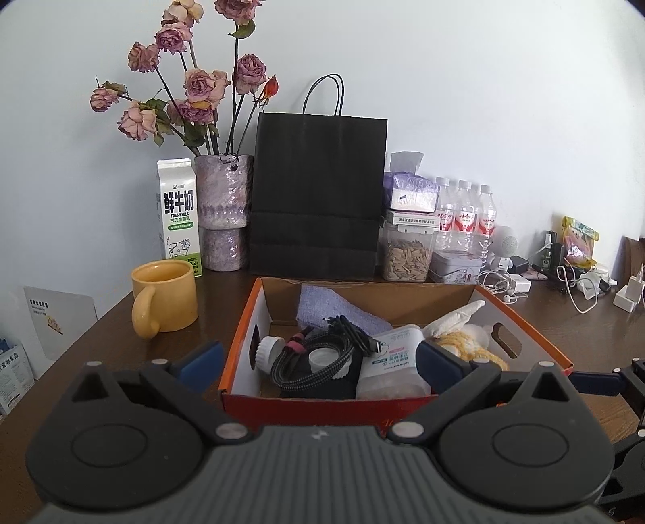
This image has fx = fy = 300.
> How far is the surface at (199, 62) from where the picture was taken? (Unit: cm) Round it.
55
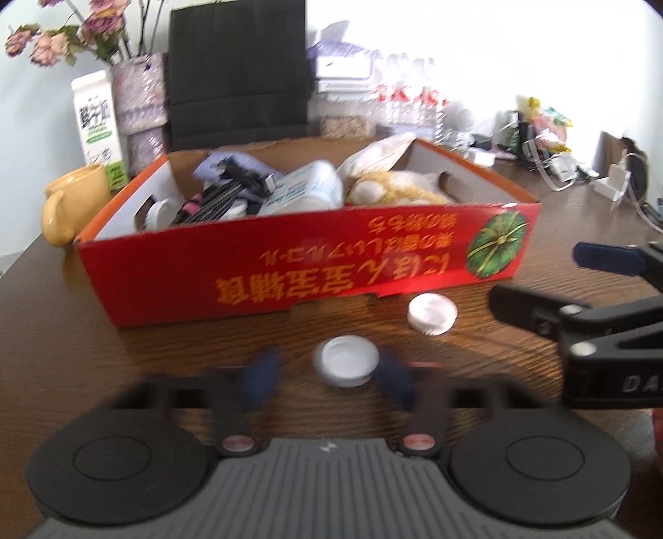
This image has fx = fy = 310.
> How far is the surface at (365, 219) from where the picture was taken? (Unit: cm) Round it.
17
